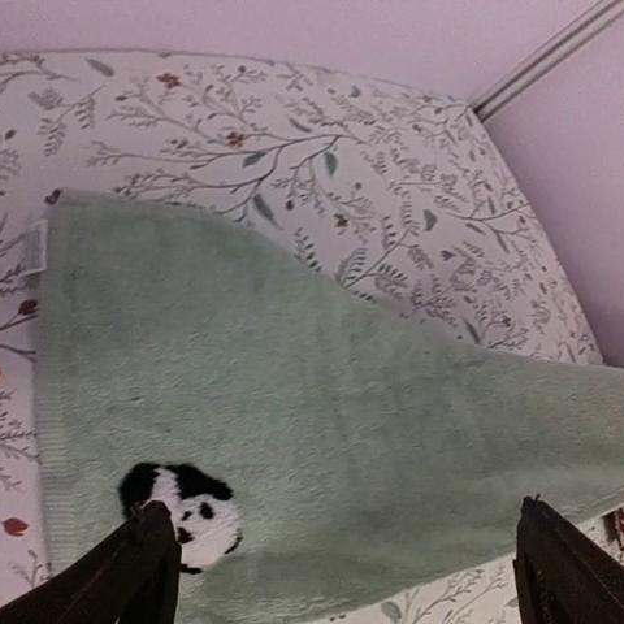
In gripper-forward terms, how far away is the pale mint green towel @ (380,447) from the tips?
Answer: 6 inches
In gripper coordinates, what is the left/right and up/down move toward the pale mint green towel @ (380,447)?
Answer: right 1 inch, then down 5 inches
